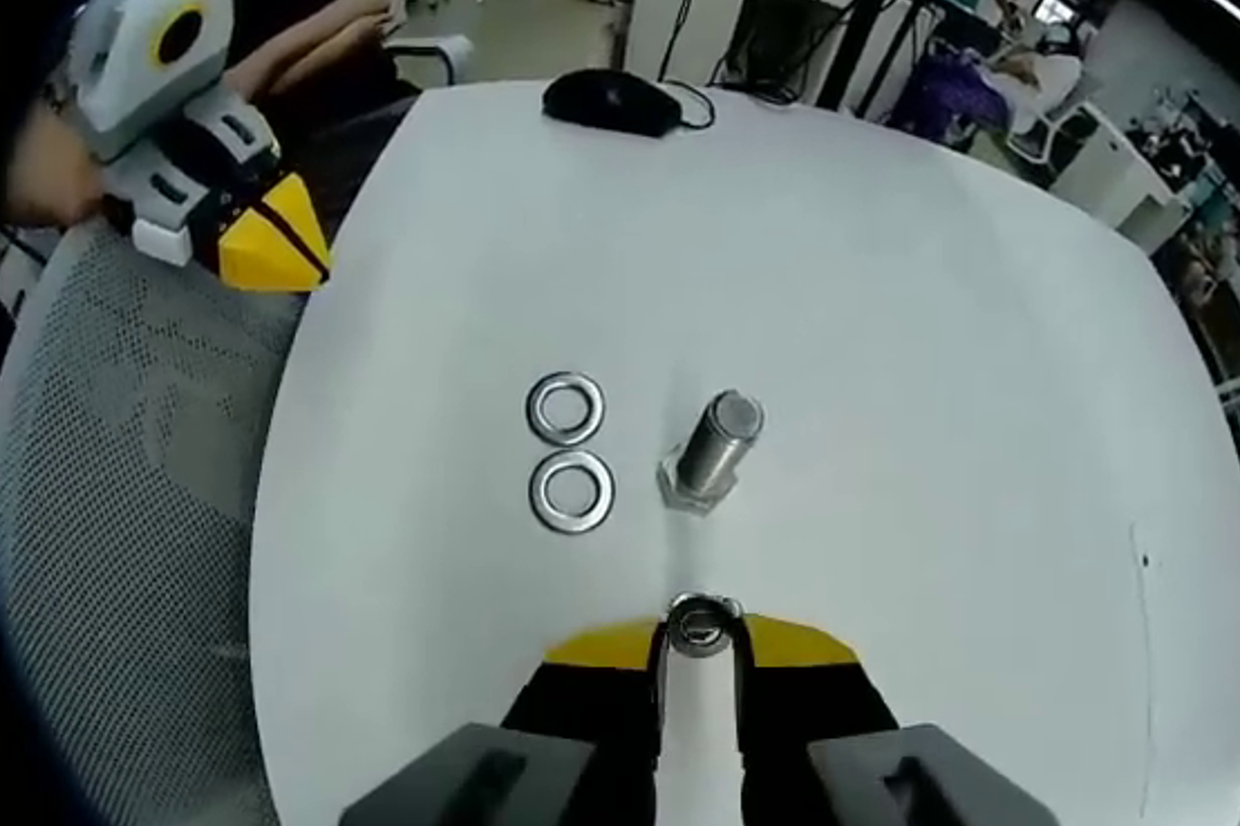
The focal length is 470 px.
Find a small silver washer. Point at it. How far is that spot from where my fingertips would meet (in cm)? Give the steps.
Where the fingertips would meet: at (722, 604), depth ≈ 12.8 cm
Small silver washer: at (569, 460), depth ≈ 19.8 cm
Forward = object depth − fingertip depth = 19.8 − 12.8 = 7.0 cm
Right of the fingertips ≈ -6.0 cm
Down from the fingertips ≈ -3.5 cm
Straight-line distance = √(forward² + right² + down²) = √(7.0² + (-6.0)² + (-3.5)²) = 9.9 cm
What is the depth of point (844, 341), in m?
0.26
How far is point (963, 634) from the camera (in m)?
0.19
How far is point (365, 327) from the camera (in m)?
0.21
